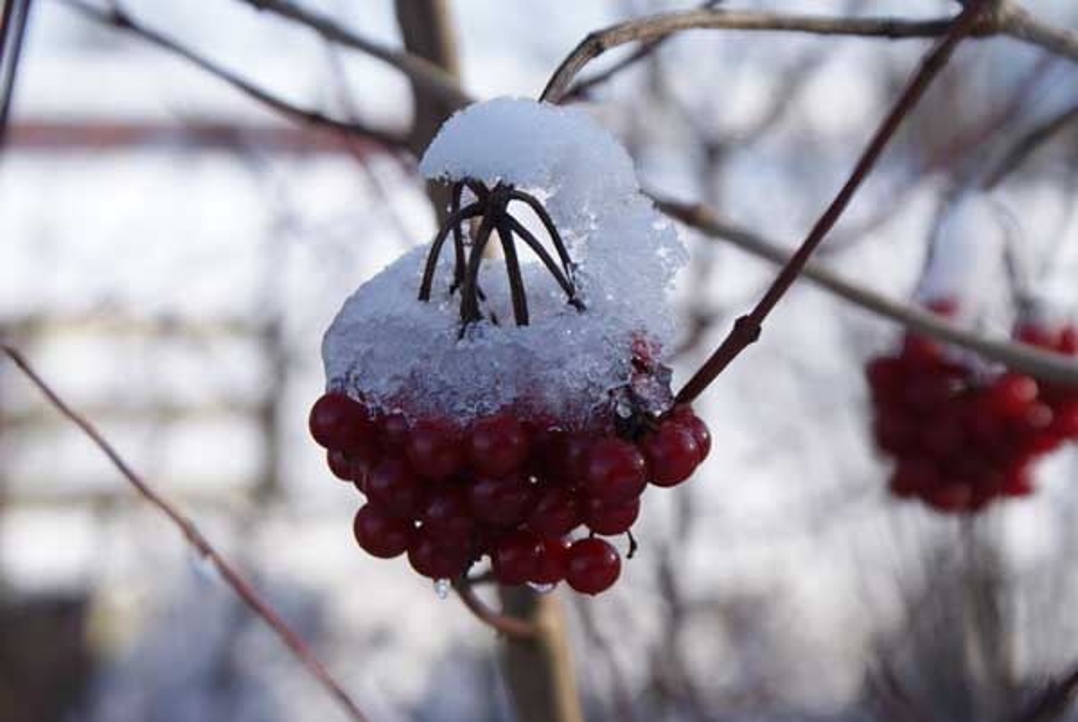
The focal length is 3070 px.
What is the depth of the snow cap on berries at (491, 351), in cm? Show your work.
Endpoints: (327, 328), (676, 326)
True size ≈ 5.5 cm
Apparent size = √((676 − 327)² + (328 − 326)²) = 349 px
Depth = focal length × true size / apparent size = 3070 × 5.5 / 349 = 48.4 cm
